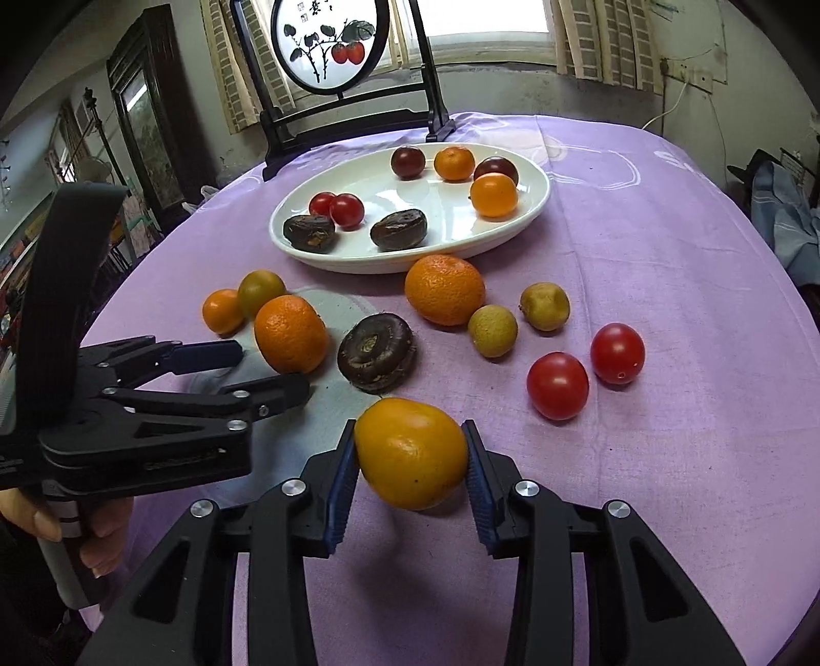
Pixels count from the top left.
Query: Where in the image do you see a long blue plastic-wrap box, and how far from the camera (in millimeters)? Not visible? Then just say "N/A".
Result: N/A
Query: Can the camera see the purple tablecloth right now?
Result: Yes
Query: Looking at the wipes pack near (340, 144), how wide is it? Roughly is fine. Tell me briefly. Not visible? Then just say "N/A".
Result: N/A
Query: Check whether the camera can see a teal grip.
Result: No
